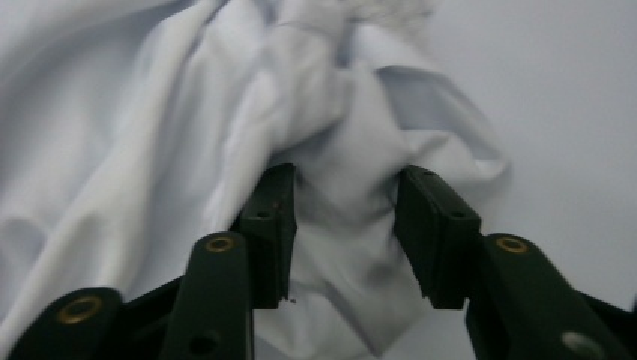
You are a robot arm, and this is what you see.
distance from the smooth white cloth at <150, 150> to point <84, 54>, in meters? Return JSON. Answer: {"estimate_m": 0.074}
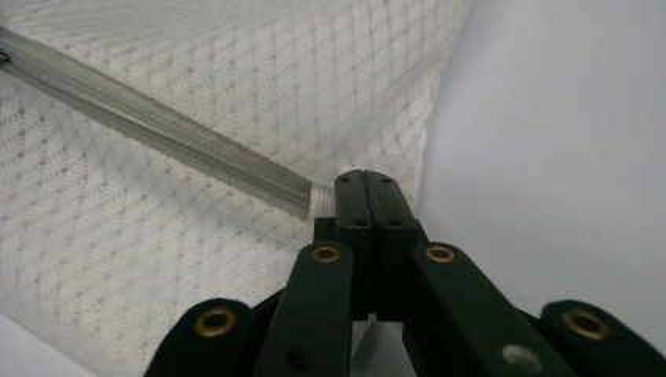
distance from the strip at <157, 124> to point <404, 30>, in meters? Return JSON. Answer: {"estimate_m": 0.089}
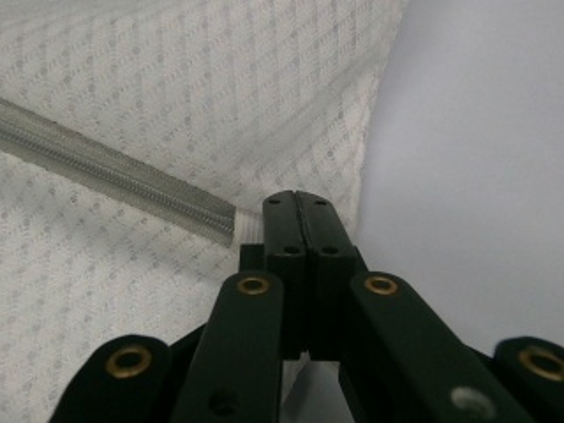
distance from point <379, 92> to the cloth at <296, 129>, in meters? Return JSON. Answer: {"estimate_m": 0.035}
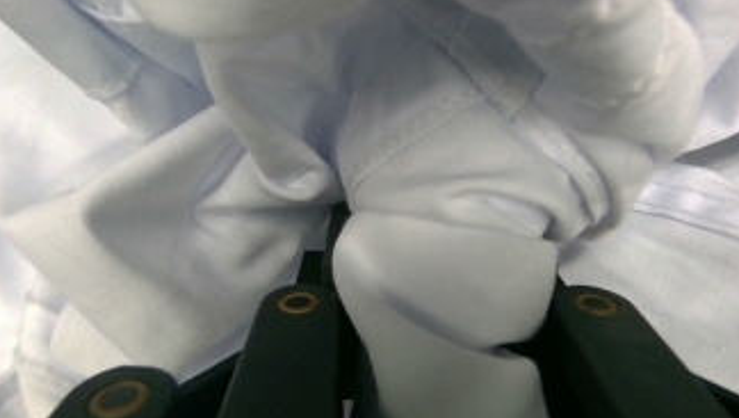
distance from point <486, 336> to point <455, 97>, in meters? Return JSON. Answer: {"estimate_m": 0.039}
